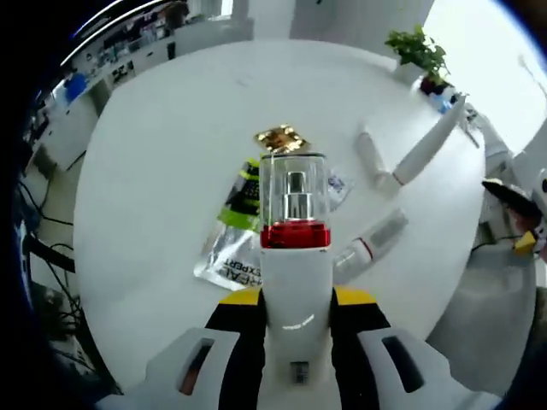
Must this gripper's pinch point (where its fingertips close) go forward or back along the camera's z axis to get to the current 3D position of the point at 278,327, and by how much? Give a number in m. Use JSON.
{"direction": "back", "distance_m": 0.035}

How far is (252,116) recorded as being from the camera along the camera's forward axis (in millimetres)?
279

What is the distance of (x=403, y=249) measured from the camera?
0.207m

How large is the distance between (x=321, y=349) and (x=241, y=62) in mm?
657

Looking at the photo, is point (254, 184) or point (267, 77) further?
point (267, 77)

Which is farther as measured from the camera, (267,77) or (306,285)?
(267,77)

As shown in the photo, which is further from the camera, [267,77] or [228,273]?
[267,77]

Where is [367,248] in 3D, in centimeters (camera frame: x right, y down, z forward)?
(7.8, 3.8, 17.1)

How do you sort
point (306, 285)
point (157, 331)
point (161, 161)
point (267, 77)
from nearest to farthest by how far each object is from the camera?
1. point (306, 285)
2. point (157, 331)
3. point (161, 161)
4. point (267, 77)

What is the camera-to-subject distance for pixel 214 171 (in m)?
0.221

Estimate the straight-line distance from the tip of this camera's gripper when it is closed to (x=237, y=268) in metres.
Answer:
0.069

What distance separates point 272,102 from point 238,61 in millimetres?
319

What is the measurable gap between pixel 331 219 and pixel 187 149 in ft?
0.751

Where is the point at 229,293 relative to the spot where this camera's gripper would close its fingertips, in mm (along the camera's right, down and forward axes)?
(-59, 33, 37)

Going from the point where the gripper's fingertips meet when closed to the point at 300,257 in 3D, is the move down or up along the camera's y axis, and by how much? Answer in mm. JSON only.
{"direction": "up", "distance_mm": 27}

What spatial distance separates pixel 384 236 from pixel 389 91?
56.6cm

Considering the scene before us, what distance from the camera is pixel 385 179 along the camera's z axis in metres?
0.243

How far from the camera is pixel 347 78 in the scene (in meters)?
0.434

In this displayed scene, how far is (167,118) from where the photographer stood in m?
0.263

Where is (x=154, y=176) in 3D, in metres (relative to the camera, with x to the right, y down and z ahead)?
(-0.198, -0.050, 0.205)

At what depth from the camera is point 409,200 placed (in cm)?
24.6

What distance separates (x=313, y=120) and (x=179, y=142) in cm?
23.3

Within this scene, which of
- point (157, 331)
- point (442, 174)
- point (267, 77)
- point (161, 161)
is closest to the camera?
point (157, 331)

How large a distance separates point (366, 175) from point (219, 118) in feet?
0.859

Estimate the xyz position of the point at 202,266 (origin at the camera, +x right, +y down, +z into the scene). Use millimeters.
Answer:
(-91, 58, 165)

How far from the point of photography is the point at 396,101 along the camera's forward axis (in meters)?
0.425

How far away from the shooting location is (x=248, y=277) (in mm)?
169
